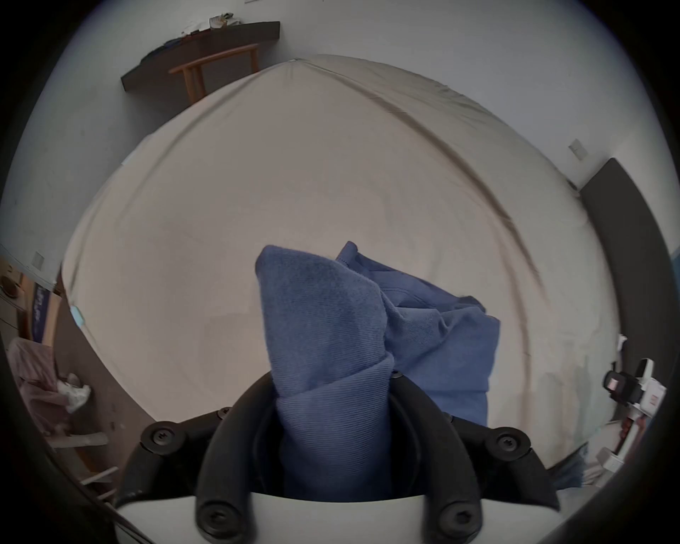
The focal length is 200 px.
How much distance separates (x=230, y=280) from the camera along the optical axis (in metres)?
0.177

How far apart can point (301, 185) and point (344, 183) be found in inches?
2.15

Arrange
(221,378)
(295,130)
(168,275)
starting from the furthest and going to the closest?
(295,130), (168,275), (221,378)

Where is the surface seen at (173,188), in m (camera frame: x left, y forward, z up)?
(0.241, 0.209, 0.122)

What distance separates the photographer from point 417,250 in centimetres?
21.7

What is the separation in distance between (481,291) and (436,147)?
0.298 metres

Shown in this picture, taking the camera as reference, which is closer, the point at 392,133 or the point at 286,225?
the point at 286,225

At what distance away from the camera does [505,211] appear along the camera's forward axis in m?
0.283

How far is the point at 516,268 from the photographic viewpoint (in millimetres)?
231

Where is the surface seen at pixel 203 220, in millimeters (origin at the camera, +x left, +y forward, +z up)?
(161, 197, 62)

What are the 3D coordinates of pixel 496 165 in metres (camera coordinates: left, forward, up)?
(-0.391, 0.358, 0.268)

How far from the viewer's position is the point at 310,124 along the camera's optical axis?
295 millimetres

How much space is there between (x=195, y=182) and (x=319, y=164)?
178mm

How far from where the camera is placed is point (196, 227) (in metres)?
0.192

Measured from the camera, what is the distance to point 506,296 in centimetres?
21.0

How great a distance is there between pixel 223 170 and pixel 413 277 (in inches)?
11.19

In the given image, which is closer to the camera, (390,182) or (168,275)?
(168,275)

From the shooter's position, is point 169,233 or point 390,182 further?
point 390,182

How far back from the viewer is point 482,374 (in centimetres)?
16.4

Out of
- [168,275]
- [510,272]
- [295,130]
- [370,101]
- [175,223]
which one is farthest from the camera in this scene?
[370,101]

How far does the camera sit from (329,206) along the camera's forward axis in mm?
224

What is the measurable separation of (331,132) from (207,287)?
0.988 ft

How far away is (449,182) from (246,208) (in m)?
0.304
